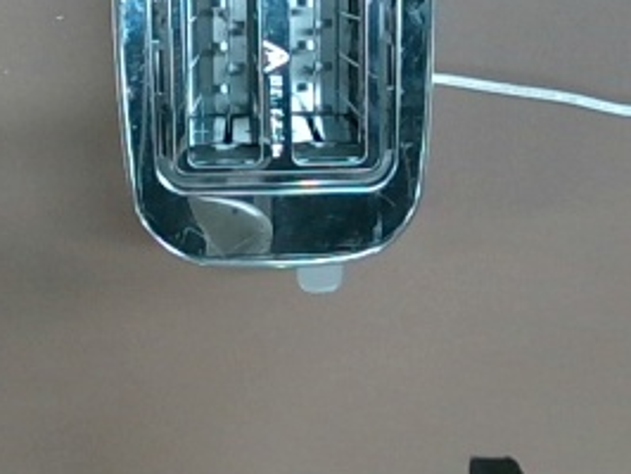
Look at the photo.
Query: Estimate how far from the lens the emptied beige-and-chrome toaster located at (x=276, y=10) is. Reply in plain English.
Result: From the viewpoint of this photo, the emptied beige-and-chrome toaster located at (x=276, y=10) is 443 mm away.
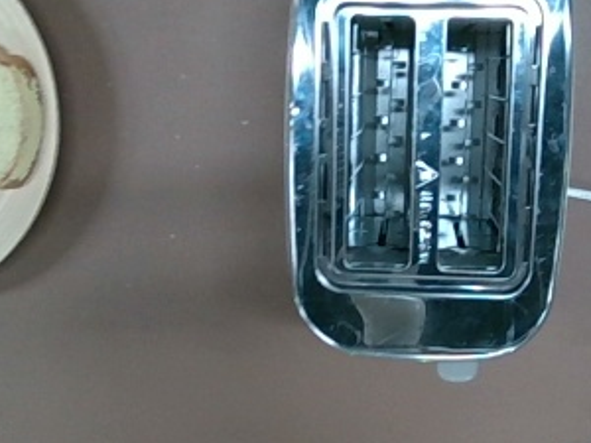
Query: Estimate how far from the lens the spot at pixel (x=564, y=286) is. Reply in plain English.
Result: From the viewpoint of this photo, the spot at pixel (x=564, y=286) is 590 mm away.
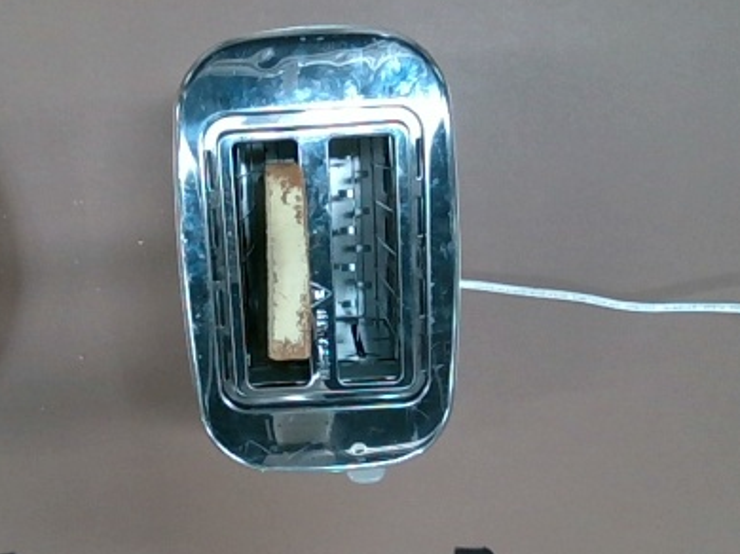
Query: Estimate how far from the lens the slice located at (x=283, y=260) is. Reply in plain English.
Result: From the viewpoint of this photo, the slice located at (x=283, y=260) is 379 mm away.
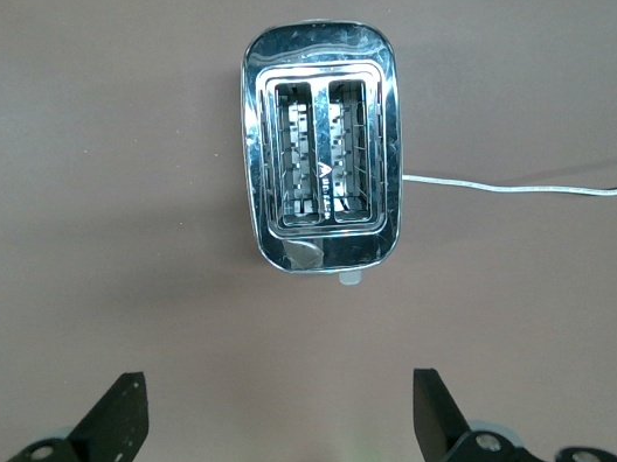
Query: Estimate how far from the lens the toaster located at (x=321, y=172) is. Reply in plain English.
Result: From the viewpoint of this photo, the toaster located at (x=321, y=172) is 453 mm away.
